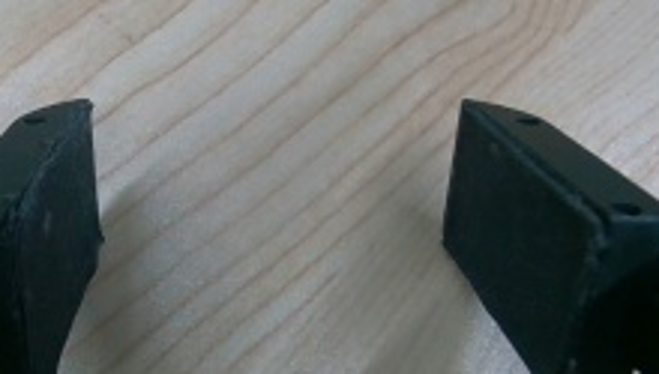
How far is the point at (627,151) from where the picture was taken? 12.3 cm.
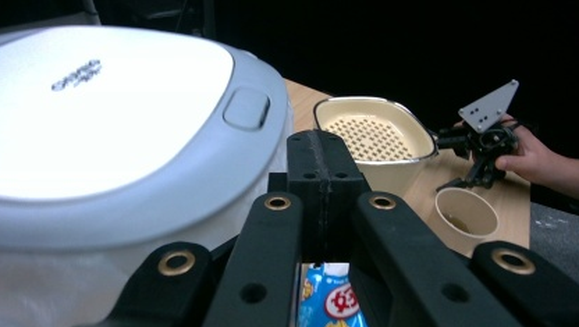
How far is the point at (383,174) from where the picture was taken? 34.5 cm.
